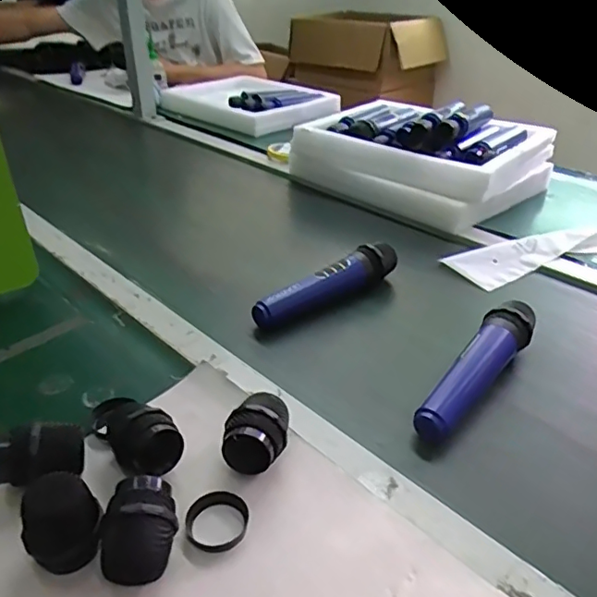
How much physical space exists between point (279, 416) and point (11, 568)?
20.6 cm

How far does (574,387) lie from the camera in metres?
0.569

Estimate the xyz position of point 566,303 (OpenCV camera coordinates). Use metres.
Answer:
(0.314, 0.006, 0.659)

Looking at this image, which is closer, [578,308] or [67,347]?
[67,347]

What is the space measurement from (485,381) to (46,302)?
0.497m

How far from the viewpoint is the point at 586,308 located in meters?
0.652

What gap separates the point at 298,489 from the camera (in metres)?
0.427

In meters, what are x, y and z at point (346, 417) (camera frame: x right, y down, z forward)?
(0.045, 0.113, 0.535)

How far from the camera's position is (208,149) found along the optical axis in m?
1.341

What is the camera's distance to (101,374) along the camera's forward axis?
568mm

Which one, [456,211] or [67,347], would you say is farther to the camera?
[456,211]

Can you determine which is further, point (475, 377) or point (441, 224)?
point (441, 224)

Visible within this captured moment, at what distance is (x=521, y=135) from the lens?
0.953 metres

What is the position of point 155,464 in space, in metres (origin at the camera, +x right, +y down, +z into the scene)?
(-0.108, 0.125, 0.426)

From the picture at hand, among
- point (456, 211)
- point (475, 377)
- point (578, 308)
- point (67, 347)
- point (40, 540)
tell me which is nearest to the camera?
point (40, 540)

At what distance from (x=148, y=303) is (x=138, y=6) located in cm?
87.0

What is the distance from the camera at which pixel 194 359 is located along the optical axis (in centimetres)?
55.7

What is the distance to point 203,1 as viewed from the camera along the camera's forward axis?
1.568 meters

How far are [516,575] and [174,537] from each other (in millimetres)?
228

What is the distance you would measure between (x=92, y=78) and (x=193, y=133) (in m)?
0.526

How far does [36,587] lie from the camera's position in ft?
1.209

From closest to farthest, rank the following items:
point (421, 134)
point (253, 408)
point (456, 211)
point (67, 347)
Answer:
1. point (253, 408)
2. point (67, 347)
3. point (456, 211)
4. point (421, 134)

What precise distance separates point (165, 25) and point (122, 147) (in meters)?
0.736
